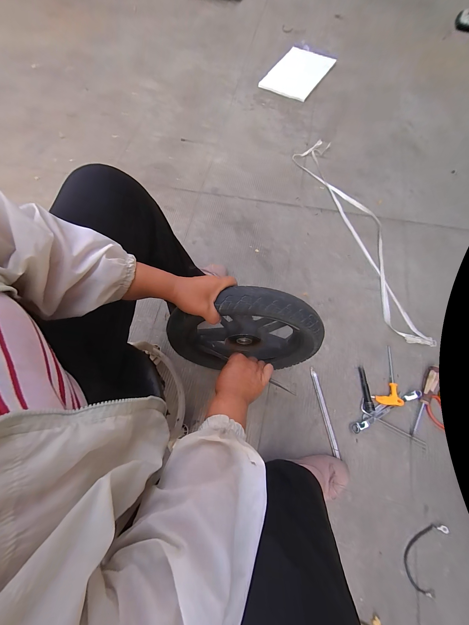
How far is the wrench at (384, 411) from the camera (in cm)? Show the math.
Opposite edges: (349, 429), (419, 390)
Real size parallel to the image plane ~ 22.1 cm
Size in the image = sqrt((419 - 349)**2 + (429 - 390)**2) = 80 px
Focal length ~ 230 px
Depth = focal length * real size / size in the image = 230 * 22.1 / 80 = 63.5 cm
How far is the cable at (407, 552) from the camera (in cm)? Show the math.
Opposite edges: (435, 523), (419, 592)
Real size parallel to the image plane ~ 16.8 cm
Size in the image = sqrt((435 - 419)**2 + (592 - 523)**2) = 71 px
Depth = focal length * real size / size in the image = 230 * 16.8 / 71 = 54.4 cm
